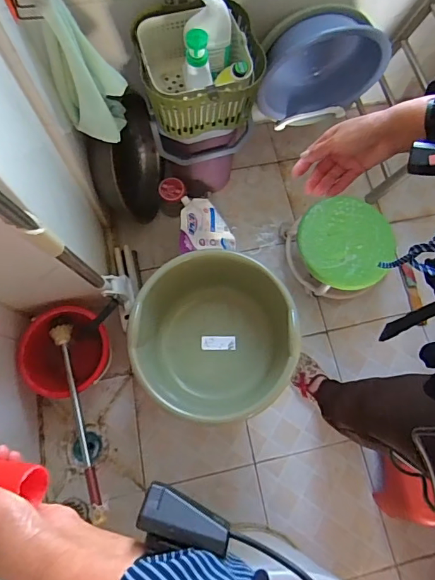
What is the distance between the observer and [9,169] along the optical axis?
959 millimetres

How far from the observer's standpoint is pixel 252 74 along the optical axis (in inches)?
33.87

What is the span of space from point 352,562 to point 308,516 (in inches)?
5.48

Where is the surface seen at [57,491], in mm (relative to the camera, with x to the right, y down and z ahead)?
(-407, 499, 1215)

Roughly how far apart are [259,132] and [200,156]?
450mm

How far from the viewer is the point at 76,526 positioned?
1.226 ft

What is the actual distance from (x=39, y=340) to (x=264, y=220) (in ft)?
2.464

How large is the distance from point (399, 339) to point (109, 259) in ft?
2.912

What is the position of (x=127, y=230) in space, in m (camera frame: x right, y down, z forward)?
(-0.272, -0.187, 1.301)

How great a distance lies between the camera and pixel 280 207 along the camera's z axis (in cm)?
140.4

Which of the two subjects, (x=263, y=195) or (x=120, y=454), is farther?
(x=263, y=195)

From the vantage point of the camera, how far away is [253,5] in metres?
0.968

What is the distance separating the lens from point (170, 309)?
1.030m

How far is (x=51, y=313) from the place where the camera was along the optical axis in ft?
3.806

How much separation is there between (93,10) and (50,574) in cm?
104.2

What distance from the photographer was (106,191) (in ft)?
3.912

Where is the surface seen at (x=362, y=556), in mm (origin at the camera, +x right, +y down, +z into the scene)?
(363, 653, 1210)

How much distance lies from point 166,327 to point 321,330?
1.830 feet

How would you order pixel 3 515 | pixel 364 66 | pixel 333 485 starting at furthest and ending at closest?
pixel 333 485 > pixel 364 66 > pixel 3 515

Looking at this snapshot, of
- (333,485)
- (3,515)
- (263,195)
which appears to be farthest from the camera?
(263,195)

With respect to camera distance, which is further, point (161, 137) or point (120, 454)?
point (120, 454)

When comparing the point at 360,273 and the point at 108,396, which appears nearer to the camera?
the point at 360,273

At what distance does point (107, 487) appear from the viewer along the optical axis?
1.229m
